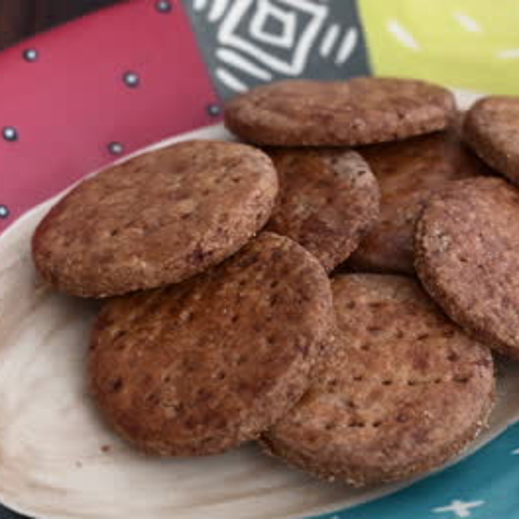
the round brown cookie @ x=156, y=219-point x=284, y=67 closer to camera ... the round brown cookie @ x=156, y=219
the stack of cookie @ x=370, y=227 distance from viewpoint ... 359 mm
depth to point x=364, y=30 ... 443 mm
